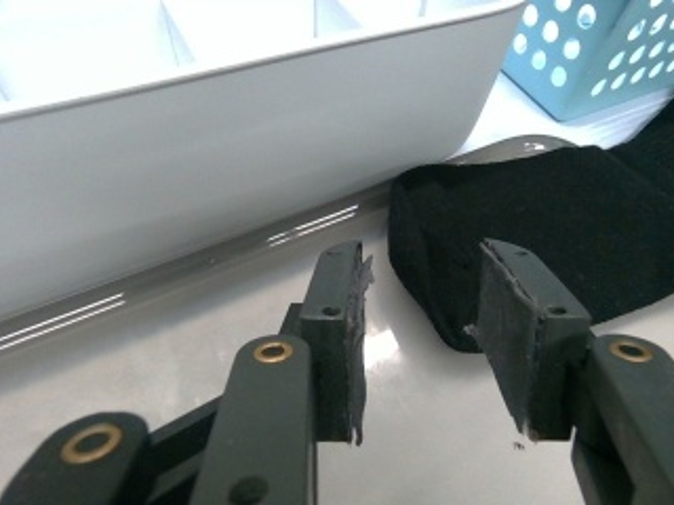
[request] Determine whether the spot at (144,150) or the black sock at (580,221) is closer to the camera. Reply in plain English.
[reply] Checking the spot at (144,150) against the black sock at (580,221), the one with less depth is the spot at (144,150).
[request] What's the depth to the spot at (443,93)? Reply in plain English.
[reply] The depth of the spot at (443,93) is 0.160 metres.
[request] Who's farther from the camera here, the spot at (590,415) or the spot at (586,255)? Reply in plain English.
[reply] Of the two, the spot at (590,415) and the spot at (586,255), the farther is the spot at (586,255).
